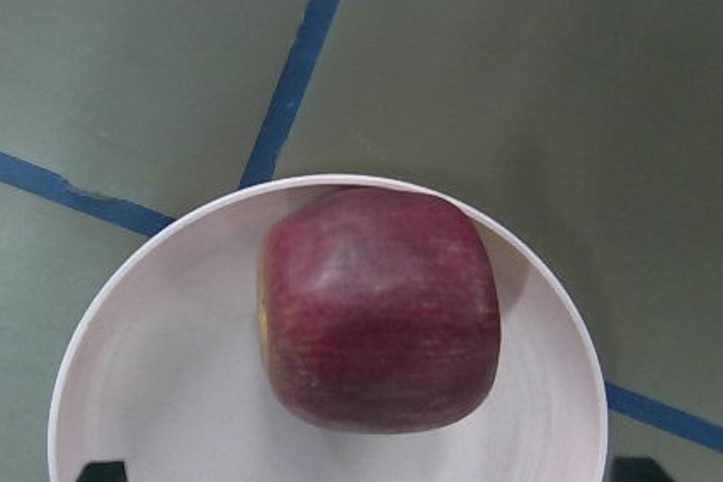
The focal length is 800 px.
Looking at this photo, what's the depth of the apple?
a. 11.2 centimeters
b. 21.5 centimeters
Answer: b
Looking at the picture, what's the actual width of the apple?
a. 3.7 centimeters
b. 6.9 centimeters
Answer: b
